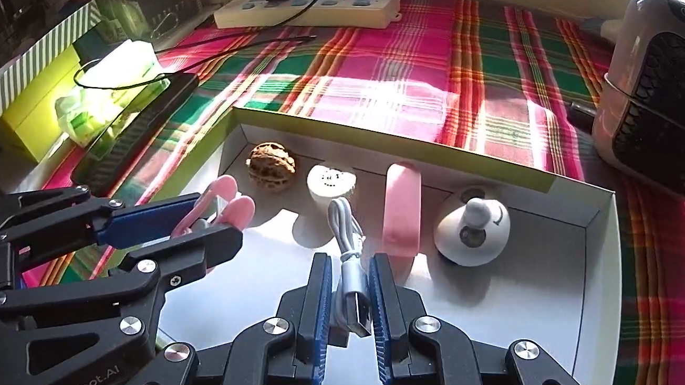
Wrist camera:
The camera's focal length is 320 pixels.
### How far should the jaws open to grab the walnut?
30 mm

